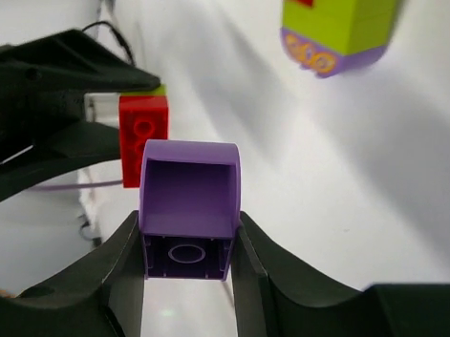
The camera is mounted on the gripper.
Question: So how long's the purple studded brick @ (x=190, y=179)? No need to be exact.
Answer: 0.05 m

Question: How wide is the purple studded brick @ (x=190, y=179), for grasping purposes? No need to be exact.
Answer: 0.03 m

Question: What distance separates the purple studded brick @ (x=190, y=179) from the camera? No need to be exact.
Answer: 0.13 m

